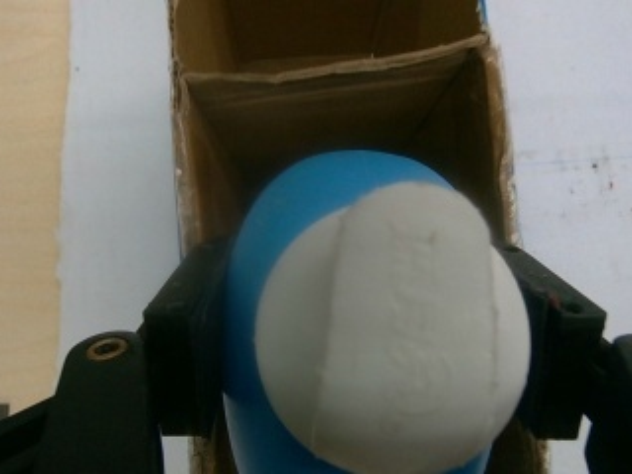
**Is the gap between the camera and the box at <336, 109> smaller than 40 cm? (yes/no)**
Yes

**Is the gap between the camera and the spot at pixel <583, 172> smaller than 48 cm? (yes/no)**
Yes

**Is the gap between the camera and the spot at pixel <226, 155> smaller than 9 cm? (yes/no)**
No

**Is the gap between the camera and the spot at pixel <222, 279> smaller than 19 cm? (yes/no)**
Yes

